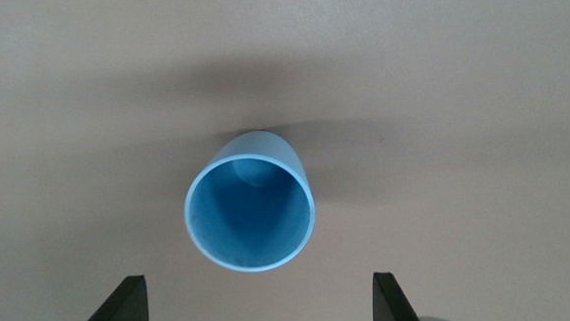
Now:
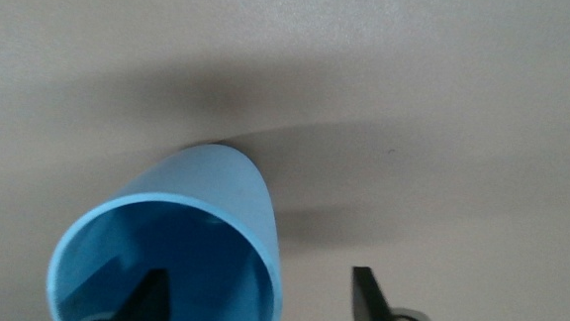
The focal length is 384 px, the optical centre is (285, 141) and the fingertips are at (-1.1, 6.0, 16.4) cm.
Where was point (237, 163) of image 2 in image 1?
[281, 141]
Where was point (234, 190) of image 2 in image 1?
[286, 154]
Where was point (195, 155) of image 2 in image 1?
[252, 136]
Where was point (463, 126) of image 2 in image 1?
[435, 121]
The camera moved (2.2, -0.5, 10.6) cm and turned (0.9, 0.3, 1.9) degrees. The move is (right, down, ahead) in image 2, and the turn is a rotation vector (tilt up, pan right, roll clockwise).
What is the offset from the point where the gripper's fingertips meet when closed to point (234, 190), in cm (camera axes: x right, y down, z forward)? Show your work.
In image 1: (286, 154)
Lens distortion: small
Without the rotation = (286, 154) rotated by (-0.9, -0.3, -1.9) degrees = (285, 160)
Disparity in x = 285 - 234 = 51 px
Pixels from centre = 285 - 285 = 0 px
Depth = (focal length * move right - pixels from centre * move ahead) / disparity = (384 * 2.2 - 0 * 10.6) / 51 = (844.8 - 0) / 51 = 844.8 / 51 = 16.6 cm
Right of the camera = (x - centre x) * depth / focal length = (234 - 285) * 16.6 / 384 = -2.2 cm
Down from the camera = (y - centre y) * depth / focal length = (190 - 141) * 16.6 / 384 = 2.1 cm
From the fingertips = (right, down, depth) - fingertips = (-2.2, 2.1, 16.6) - (-1.1, 6.0, 16.4) = (-1.1, -3.9, 0.2) cm
Between the fingers? no
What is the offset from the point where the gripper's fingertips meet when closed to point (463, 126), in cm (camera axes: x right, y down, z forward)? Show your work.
In image 1: (435, 121)
Lens distortion: small
Without the rotation = (435, 121) rotated by (-0.9, -0.3, -1.9) degrees = (432, 122)
Disparity in x = 432 - 463 = -31 px
Pixels from centre = 432 - 285 = 147 px
Depth = (focal length * move right - pixels from centre * move ahead) / disparity = (384 * 2.2 - 147 * 10.6) / (-31) = (844.8 - 1558.2) / (-31) = -713.4 / (-31) = 23.0 cm
Right of the camera = (x - centre x) * depth / focal length = (463 - 285) * 23.0 / 384 = 10.7 cm
Down from the camera = (y - centre y) * depth / focal length = (126 - 141) * 23.0 / 384 = -0.9 cm
From the fingertips = (right, down, depth) - fingertips = (10.7, -0.9, 23.0) - (-1.1, 6.0, 16.4) = (11.8, -6.9, 6.6) cm
Between the fingers? no
